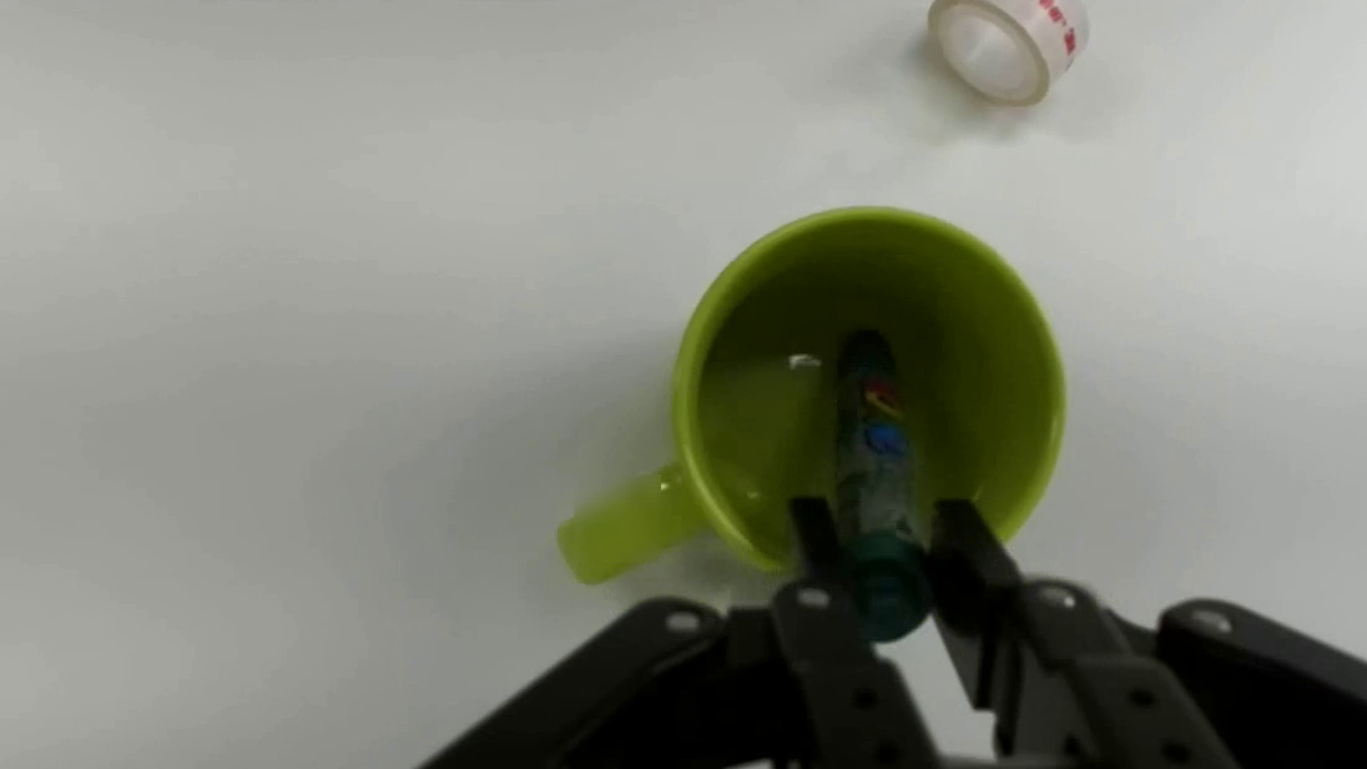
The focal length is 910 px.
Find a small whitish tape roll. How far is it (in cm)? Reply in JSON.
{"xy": [1013, 41], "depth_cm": 26.1}
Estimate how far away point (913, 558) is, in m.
0.167
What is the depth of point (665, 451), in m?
0.284
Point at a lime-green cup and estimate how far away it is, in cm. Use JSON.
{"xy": [858, 270], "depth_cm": 24.0}
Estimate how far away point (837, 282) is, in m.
0.249
